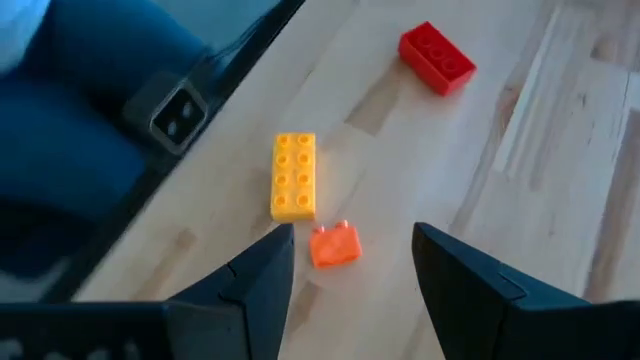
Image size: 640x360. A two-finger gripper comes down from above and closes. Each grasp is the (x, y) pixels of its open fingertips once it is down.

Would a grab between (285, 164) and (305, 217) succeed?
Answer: No

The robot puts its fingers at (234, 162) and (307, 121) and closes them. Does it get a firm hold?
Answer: No

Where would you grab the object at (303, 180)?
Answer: [[262, 181], [328, 178]]

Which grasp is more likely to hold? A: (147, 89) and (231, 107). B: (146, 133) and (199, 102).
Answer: A

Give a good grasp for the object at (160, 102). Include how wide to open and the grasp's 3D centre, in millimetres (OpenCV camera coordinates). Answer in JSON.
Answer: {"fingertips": [[124, 140], [220, 96]], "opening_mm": 80, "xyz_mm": [-120, -50, 255]}

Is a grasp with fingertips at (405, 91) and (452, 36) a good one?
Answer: Yes

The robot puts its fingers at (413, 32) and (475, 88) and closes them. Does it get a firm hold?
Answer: Yes

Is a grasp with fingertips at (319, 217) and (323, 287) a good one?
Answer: Yes

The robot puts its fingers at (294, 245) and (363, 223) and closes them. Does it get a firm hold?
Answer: Yes

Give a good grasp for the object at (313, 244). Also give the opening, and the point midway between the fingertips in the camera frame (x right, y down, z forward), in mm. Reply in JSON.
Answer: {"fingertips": [[290, 264], [374, 234]], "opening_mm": 65, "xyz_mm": [5, 49, 234]}

